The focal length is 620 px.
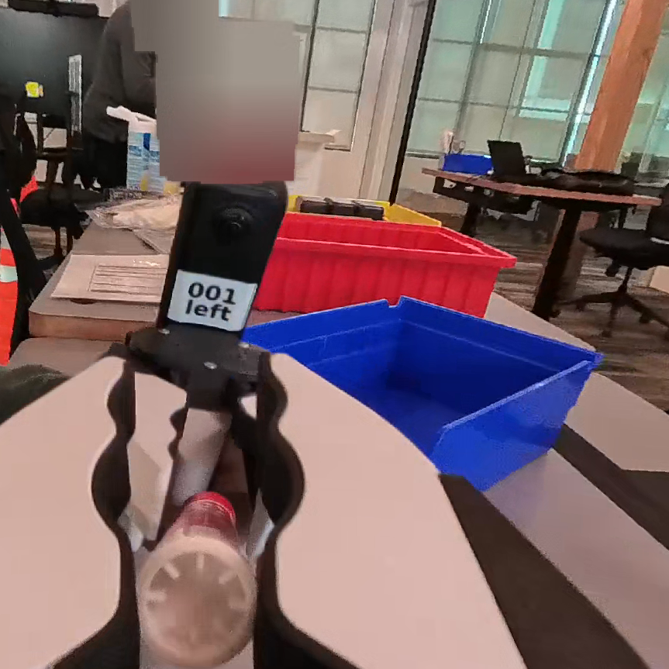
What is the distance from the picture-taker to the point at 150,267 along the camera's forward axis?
1.03 metres

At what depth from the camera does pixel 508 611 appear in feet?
0.25

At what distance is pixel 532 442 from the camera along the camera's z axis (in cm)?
59.5

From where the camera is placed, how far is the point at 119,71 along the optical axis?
2437 mm

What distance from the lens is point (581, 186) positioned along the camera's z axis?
3.51 m

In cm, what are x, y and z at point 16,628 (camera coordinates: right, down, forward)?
(-3.6, 3.3, 6.1)

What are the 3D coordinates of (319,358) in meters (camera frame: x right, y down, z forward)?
(-0.024, 0.029, 0.645)

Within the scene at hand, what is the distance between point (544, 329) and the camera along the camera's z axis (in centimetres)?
108.4

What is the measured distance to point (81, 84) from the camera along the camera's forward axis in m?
2.86

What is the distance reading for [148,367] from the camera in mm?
264

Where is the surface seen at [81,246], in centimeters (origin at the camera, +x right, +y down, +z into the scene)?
(-48.9, -16.2, 112.9)

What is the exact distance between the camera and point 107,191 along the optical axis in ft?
5.00
